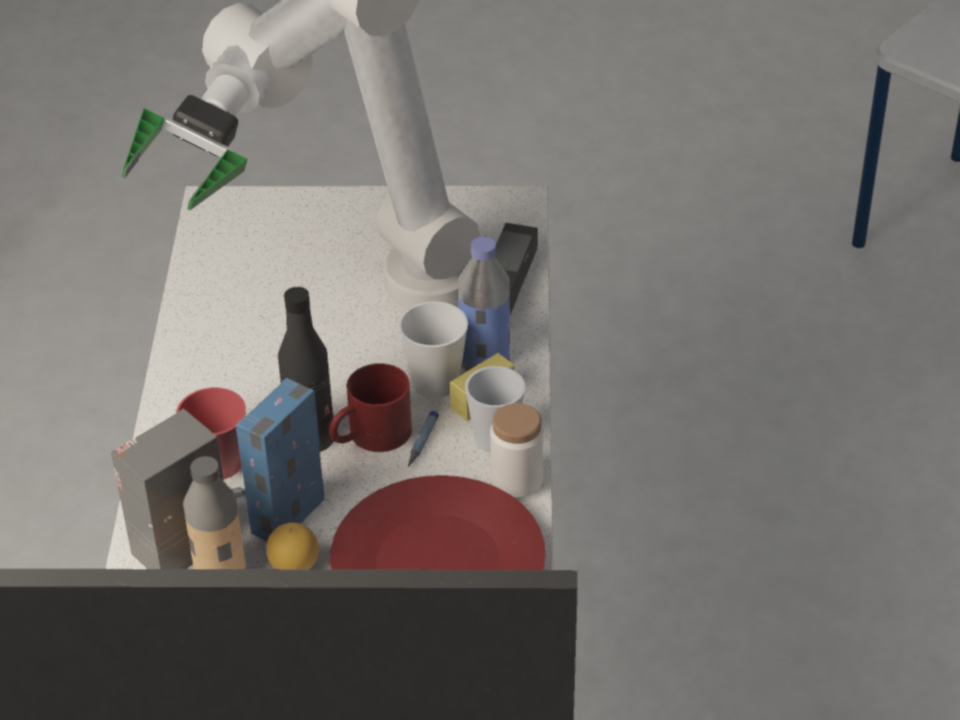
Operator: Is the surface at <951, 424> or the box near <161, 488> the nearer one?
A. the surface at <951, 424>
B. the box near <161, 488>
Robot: B
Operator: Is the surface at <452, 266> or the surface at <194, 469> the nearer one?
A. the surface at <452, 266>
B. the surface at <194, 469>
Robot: B
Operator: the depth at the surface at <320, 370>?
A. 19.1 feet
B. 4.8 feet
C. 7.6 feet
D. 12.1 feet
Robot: C
